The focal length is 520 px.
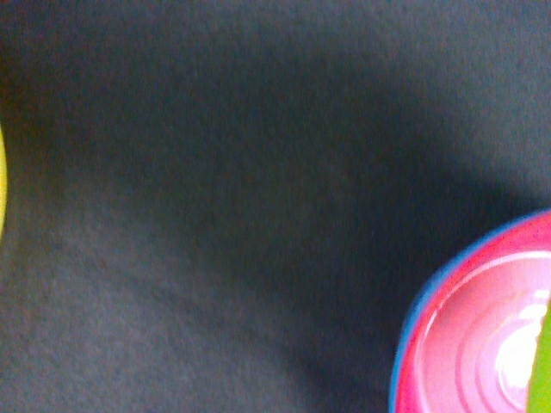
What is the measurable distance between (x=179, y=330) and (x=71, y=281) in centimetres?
4.5

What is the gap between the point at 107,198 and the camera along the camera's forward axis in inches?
7.76

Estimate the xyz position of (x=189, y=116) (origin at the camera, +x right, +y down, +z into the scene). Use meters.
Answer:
(-0.033, -0.034, 0.197)

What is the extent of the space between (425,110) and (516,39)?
0.042 m

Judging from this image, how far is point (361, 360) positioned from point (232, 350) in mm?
48

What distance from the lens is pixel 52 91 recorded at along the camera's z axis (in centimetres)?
19.8

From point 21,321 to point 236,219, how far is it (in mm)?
89

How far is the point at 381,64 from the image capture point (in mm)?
195

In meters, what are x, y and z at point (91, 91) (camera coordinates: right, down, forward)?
(-0.069, -0.043, 0.198)

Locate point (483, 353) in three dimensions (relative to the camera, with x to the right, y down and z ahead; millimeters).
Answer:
(72, 51, 185)

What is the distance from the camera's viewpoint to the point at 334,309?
19.5cm

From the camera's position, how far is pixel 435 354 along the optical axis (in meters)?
0.184

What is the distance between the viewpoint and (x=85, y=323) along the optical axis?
0.647 ft

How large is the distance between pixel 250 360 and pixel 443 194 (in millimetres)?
94

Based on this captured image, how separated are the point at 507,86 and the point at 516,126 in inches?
0.59

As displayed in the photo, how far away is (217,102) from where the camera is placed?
0.197 metres

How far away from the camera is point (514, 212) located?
0.194 metres

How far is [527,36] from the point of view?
194mm
